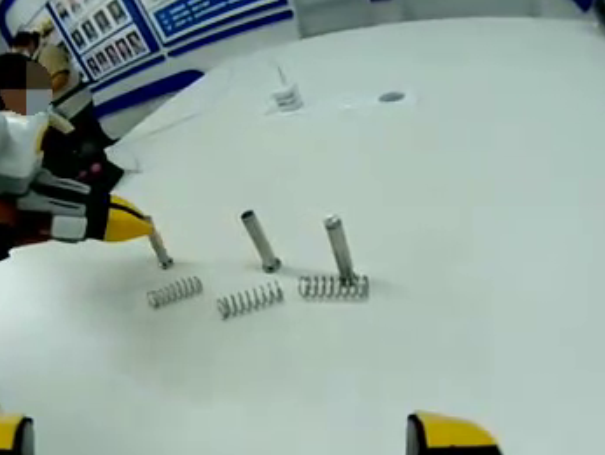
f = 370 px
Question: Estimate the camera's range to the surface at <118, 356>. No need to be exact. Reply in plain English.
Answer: In this image, the depth of the surface at <118, 356> is roughly 27 centimetres.

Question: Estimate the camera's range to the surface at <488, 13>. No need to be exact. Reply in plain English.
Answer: In this image, the depth of the surface at <488, 13> is roughly 80 centimetres.

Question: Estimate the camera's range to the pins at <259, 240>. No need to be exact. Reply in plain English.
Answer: In this image, the depth of the pins at <259, 240> is roughly 29 centimetres.

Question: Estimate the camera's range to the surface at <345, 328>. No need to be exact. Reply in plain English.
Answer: In this image, the depth of the surface at <345, 328> is roughly 24 centimetres.

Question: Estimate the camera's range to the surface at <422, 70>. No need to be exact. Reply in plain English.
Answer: In this image, the depth of the surface at <422, 70> is roughly 57 centimetres.

